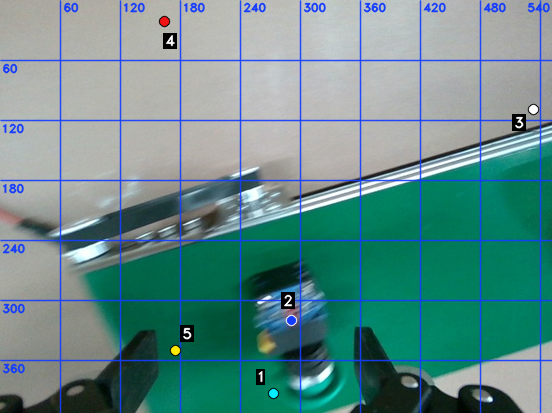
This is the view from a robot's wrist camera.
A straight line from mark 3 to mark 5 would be 0.329m long.
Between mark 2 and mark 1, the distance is 0.065m.
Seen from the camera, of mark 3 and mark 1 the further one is mark 3.
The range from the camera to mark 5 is 0.212m.
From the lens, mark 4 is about 0.223m away.
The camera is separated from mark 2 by 0.198m.
